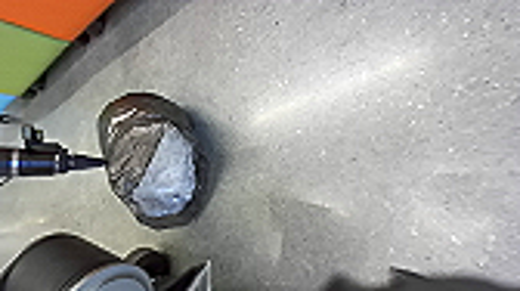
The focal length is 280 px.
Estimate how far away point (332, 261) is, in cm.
55.7
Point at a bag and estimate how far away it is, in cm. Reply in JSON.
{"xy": [131, 156], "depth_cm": 61.2}
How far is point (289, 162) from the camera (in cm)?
62.9
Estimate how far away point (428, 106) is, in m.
0.488
